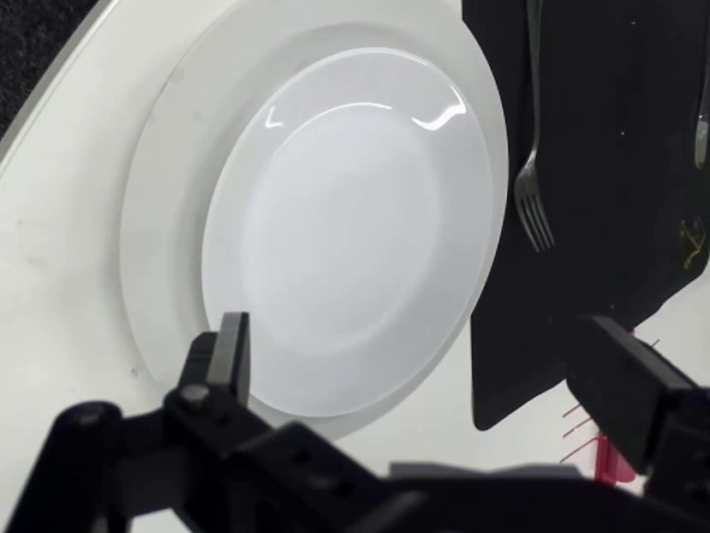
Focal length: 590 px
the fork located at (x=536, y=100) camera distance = 0.390 metres.
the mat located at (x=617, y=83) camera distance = 0.454 metres.
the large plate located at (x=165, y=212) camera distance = 0.233 metres.
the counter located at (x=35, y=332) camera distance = 0.226 metres.
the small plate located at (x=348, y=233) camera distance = 0.313 metres.
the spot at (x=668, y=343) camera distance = 0.658 metres.
